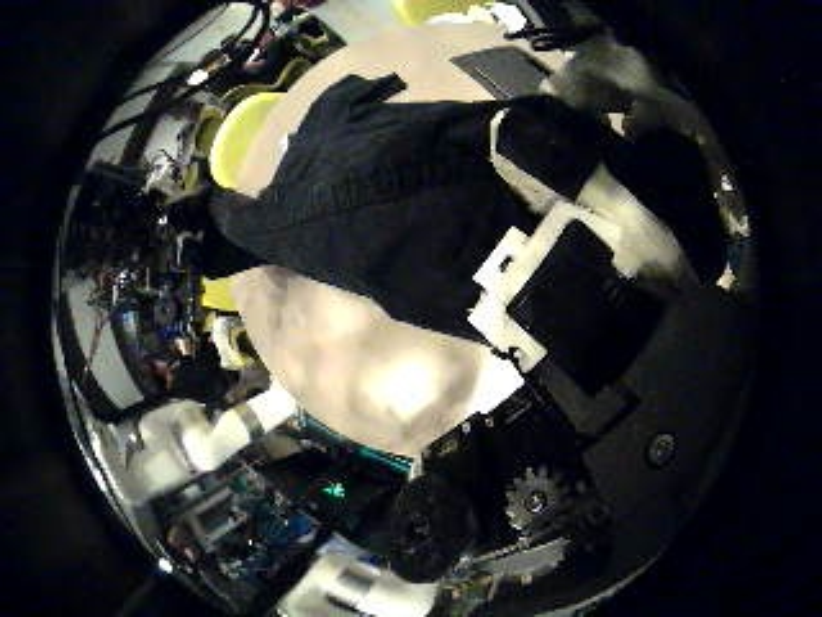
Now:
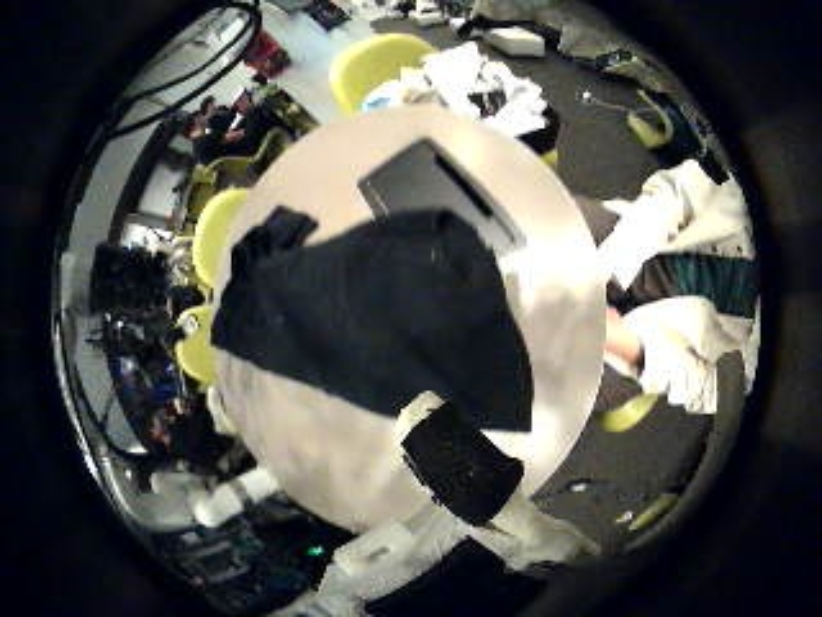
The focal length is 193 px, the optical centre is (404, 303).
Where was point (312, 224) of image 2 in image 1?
[399, 85]
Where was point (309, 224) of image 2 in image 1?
[396, 84]
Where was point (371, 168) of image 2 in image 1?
[460, 54]
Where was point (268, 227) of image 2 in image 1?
[333, 92]
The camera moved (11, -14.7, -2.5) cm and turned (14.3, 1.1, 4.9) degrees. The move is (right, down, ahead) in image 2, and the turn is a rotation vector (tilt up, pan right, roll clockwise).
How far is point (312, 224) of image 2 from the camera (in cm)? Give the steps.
Same point in image 1: (399, 85)
Lens distortion: too large to triangulate
Estimated depth ≈ 29.4 cm
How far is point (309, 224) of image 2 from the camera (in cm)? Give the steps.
Same point in image 1: (396, 84)
Lens distortion: too large to triangulate
Estimated depth ≈ 29.4 cm
